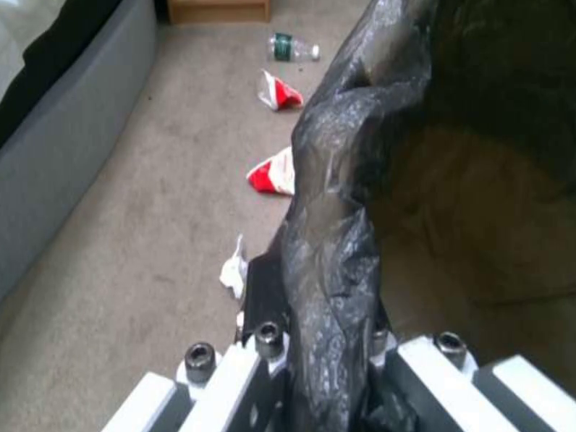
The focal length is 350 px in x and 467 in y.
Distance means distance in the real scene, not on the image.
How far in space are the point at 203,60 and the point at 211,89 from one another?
155 millimetres

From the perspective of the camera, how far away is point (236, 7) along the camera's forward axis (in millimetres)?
1509

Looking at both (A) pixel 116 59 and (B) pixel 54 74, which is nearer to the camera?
(B) pixel 54 74

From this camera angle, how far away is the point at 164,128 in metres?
1.063

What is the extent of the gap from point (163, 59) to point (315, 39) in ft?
1.883

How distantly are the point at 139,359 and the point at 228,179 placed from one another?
417 millimetres

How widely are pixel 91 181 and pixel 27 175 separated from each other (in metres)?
0.231

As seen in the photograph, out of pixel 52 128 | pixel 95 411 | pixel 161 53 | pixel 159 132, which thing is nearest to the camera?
pixel 95 411

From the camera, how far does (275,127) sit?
106.1 centimetres

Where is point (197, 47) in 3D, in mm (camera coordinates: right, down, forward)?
(-340, -474, 1354)

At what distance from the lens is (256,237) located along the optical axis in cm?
79.4

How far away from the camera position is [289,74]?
123.8cm

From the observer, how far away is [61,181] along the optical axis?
79.5 centimetres

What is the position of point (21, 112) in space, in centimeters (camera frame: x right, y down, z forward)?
(-51.7, -15.1, 67.3)

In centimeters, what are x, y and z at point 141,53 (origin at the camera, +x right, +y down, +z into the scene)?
(-48.5, -40.1, 117.7)

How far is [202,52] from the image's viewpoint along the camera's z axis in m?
1.332

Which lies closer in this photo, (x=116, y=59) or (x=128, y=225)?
(x=128, y=225)

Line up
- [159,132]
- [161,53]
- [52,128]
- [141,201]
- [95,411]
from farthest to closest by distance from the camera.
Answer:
[161,53]
[159,132]
[141,201]
[52,128]
[95,411]

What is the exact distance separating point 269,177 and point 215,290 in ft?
0.870

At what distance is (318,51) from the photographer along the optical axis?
1.342 meters

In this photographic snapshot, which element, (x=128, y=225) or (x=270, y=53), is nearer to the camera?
(x=128, y=225)

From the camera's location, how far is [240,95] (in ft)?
3.856

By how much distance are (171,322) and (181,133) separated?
20.35 inches
